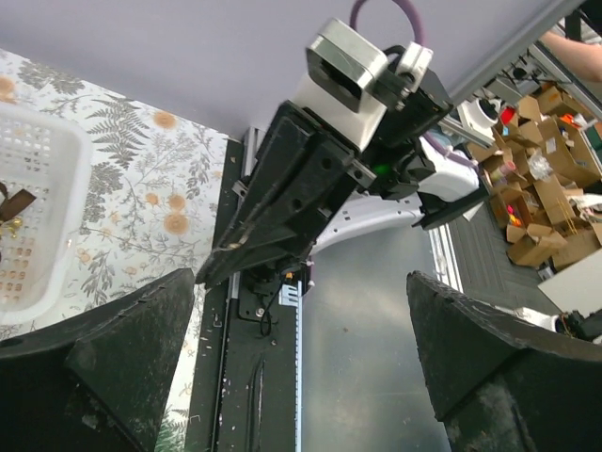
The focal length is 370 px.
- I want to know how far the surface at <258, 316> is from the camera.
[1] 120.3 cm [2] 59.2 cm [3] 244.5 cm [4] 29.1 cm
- 2
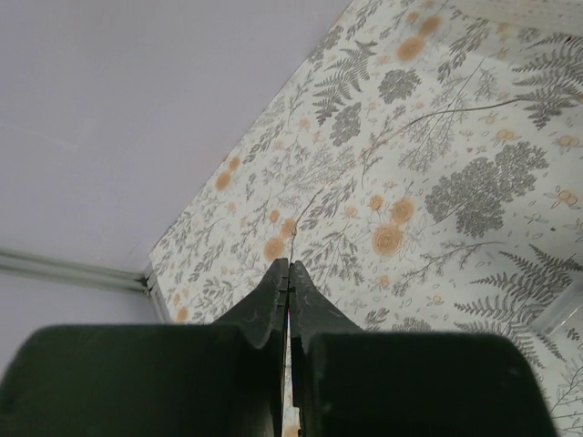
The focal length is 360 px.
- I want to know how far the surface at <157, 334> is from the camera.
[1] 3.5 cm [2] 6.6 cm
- 1
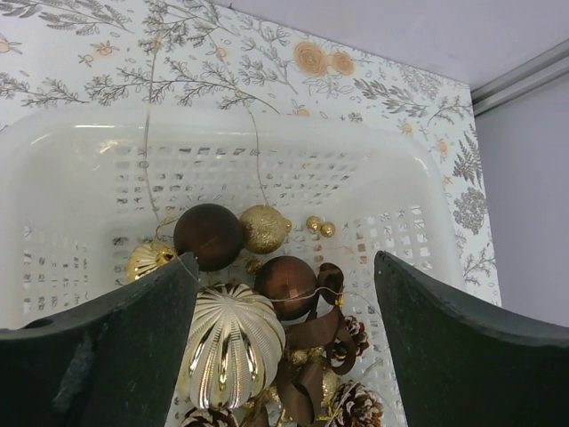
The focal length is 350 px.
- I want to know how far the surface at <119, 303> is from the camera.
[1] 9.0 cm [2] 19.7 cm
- 1
